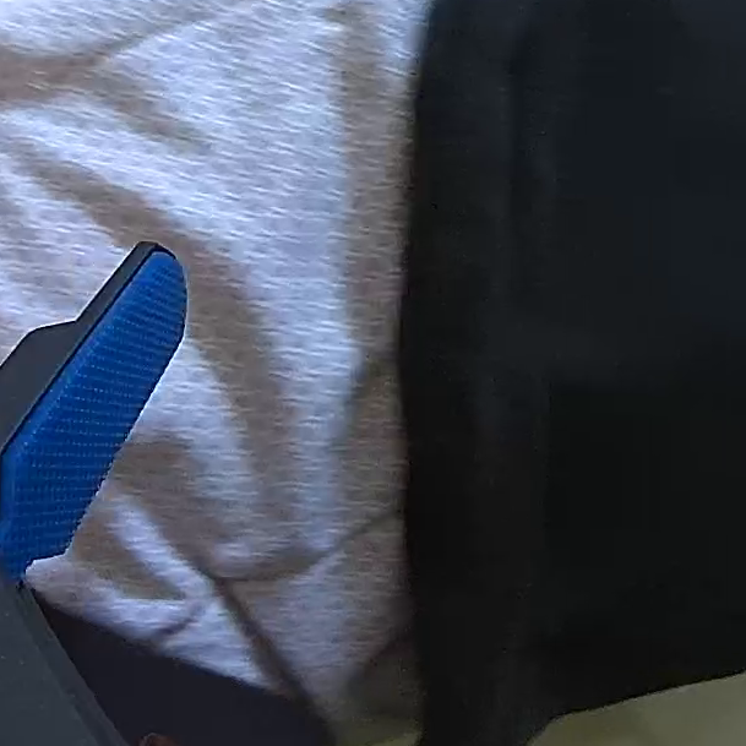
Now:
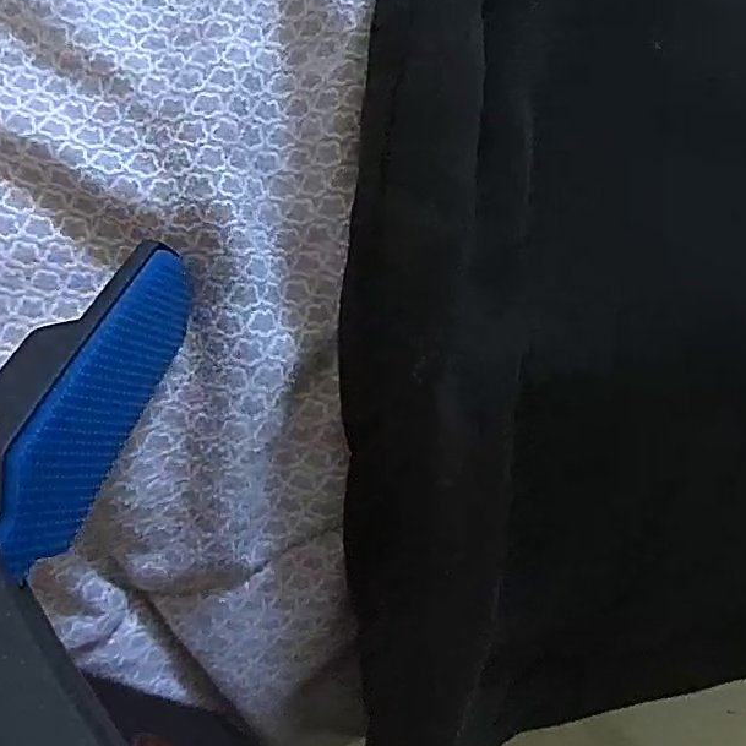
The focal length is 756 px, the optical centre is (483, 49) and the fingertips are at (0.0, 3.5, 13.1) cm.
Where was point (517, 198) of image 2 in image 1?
[542, 229]
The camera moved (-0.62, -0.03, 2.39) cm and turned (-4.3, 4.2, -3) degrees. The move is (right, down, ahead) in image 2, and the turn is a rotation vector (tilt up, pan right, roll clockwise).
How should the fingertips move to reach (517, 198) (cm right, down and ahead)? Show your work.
Match in image 1: (542, 229)
Lens distortion: small
Corrected for the turn = (542, 229) rotated by (4.3, -4.2, 3) degrees = (478, 171)
Shift in x = 478 - 517 = -39 px
Pixels from centre = 478 - 483 = -5 px
Depth = (focal length * move right - pixels from centre * move ahead) / shift = (756 * (-0.62) - (-5) * 2.39) / (-39) = (-468.72 - (-11.95)) / (-39) = -456.77 / (-39) = 11.7 cm
Right of the camera = (x - centre x) * depth / focal length = (517 - 483) * 11.7 / 756 = 0.5 cm
Down from the camera = (y - centre y) * depth / focal length = (198 - 49) * 11.7 / 756 = 2.3 cm
From the fingertips = (right, down, depth) - fingertips = (0.5, 2.3, 11.7) - (0.0, 3.5, 13.1) = (0.5, -1.2, -1.4) cm
Between the fingers? maybe
